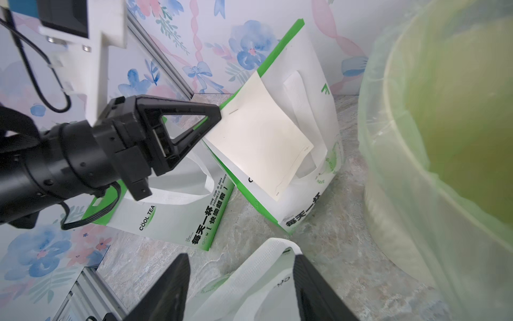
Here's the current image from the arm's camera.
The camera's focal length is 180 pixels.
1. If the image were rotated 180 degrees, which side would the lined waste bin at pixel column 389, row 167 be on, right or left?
left
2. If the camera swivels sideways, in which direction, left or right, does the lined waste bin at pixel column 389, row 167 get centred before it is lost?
right
